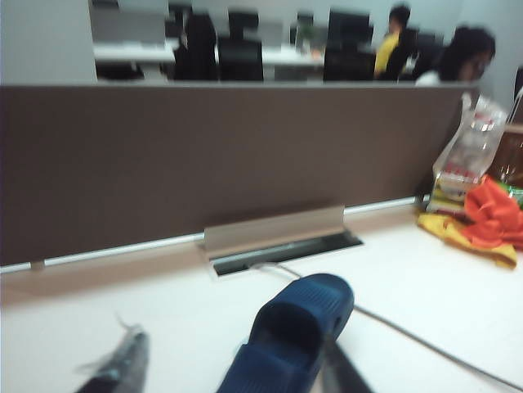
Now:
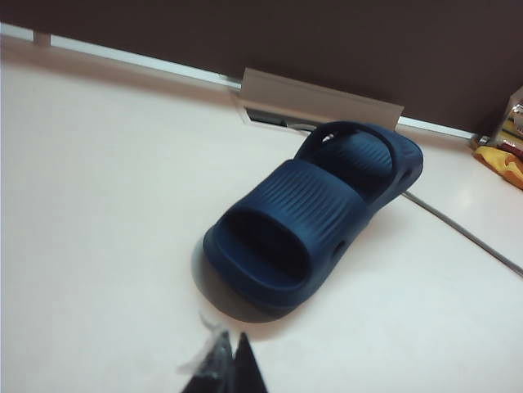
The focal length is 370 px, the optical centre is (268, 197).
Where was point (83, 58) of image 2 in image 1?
[73, 268]
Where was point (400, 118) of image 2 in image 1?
[345, 210]
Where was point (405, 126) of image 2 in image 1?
[352, 214]
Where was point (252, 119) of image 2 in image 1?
[219, 274]
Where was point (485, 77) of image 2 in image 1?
[404, 159]
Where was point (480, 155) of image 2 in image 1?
[422, 224]
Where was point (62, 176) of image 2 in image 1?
out of view
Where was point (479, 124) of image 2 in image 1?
[416, 191]
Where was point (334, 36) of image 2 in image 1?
[267, 180]
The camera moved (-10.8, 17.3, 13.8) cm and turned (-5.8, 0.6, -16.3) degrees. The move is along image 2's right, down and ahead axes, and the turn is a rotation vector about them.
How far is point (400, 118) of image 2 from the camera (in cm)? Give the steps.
Same point in image 1: (345, 210)
Lens distortion: small
Corrected for the turn = (345, 210) rotated by (5.8, -0.6, 16.3) degrees = (339, 194)
Disparity in y = 194 - 118 = 76 px
Pixels from centre = 194 - 197 = -3 px
Depth = (focal length · move down - pixels from centre · move ahead) / disparity = (370 · 17.3 - (-3) · 13.8) / 76 = (6401 - (-41.4)) / 76 = 6442.4 / 76 = 84.8 cm
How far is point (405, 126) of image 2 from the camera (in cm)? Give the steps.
Same point in image 1: (352, 214)
Lens distortion: small
Corrected for the turn = (352, 214) rotated by (5.8, -0.6, 16.3) degrees = (345, 199)
Disparity in y = 199 - 126 = 73 px
Pixels from centre = 199 - 197 = 2 px
Depth = (focal length · move down - pixels from centre · move ahead) / disparity = (370 · 17.3 - 2 · 13.8) / 73 = (6401 - 27.6) / 73 = 6373.4 / 73 = 87.3 cm
